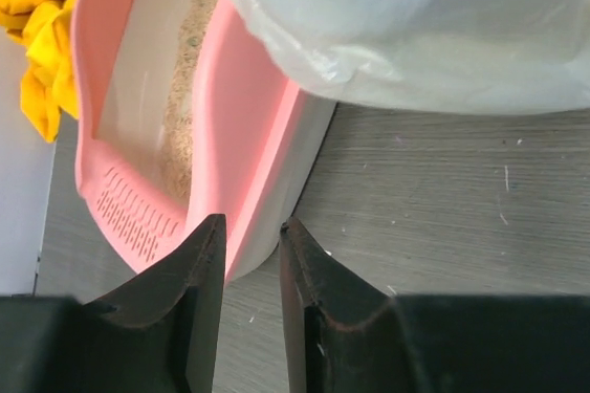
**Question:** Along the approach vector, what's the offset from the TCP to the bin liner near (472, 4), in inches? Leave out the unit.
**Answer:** 1.6

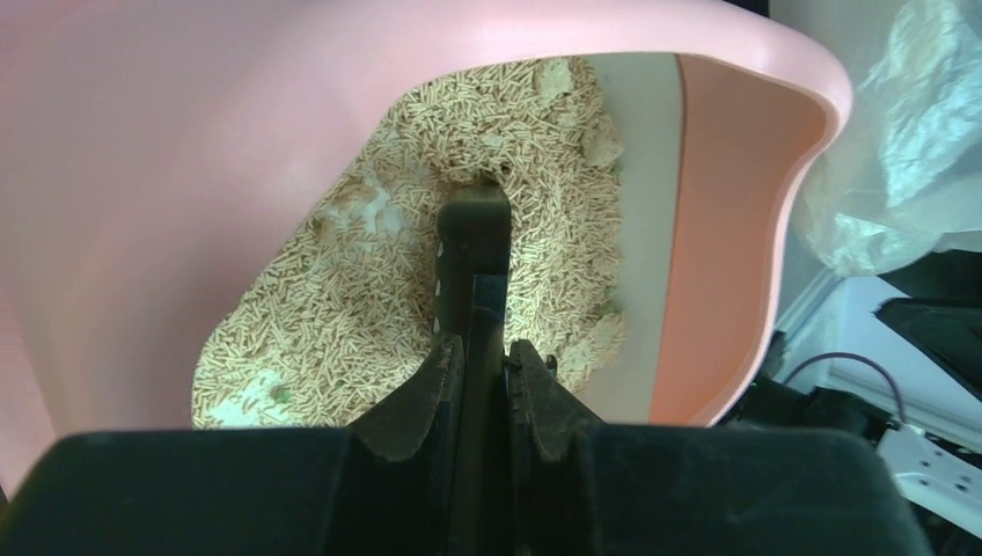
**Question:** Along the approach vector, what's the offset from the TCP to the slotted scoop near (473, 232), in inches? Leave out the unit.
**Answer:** 1.8

